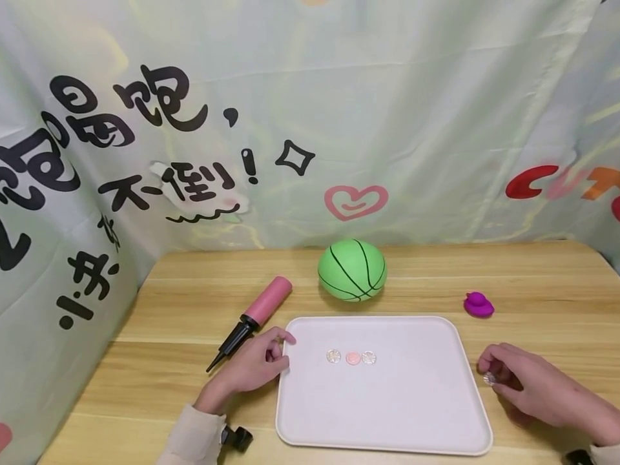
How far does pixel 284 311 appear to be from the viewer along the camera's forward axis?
61.6 cm

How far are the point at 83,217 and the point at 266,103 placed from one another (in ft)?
1.225

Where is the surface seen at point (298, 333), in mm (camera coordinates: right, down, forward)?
(-22, 211, 570)

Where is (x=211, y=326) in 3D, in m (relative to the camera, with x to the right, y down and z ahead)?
(-0.202, 0.214, 0.611)

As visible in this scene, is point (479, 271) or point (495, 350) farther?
point (479, 271)

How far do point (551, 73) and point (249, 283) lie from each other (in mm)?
638

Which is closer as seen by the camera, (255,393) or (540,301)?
(255,393)

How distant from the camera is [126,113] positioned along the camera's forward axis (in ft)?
1.583

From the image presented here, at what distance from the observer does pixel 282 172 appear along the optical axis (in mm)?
560

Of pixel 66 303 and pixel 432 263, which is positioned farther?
pixel 432 263

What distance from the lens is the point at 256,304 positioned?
0.588 m

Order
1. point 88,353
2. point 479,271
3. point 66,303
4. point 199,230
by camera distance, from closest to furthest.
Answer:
point 66,303
point 88,353
point 479,271
point 199,230

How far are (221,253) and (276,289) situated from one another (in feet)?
0.782

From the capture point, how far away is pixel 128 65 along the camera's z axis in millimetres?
429

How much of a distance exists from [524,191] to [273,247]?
1.743 feet

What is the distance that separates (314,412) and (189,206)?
489 mm

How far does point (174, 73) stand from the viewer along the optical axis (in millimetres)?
414

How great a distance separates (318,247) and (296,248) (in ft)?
0.187

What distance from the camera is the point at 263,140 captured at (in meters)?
0.507

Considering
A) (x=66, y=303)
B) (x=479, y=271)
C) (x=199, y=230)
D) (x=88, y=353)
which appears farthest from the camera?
(x=199, y=230)

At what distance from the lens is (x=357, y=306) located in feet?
1.988

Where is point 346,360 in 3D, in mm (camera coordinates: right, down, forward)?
(63, 246, 528)

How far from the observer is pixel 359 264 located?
0.538m
